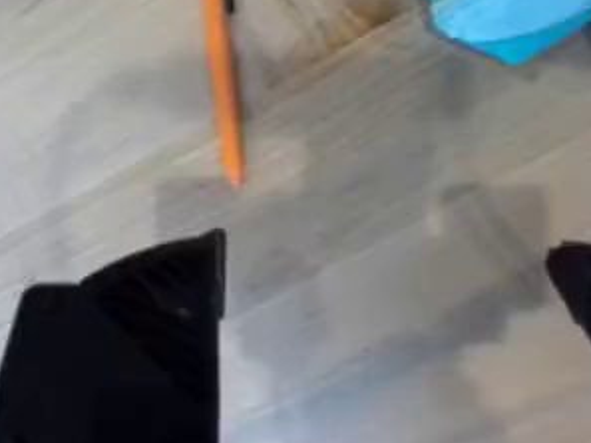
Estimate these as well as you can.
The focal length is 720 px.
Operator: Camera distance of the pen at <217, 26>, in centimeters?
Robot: roughly 34.3 cm
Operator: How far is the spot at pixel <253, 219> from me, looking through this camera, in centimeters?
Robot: roughly 35.9 cm
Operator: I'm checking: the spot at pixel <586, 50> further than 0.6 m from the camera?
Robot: no
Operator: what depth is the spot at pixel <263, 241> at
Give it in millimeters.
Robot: roughly 360 mm
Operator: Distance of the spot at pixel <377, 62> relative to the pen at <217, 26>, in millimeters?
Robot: roughly 79 mm
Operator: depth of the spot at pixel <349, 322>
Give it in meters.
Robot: roughly 0.366 m
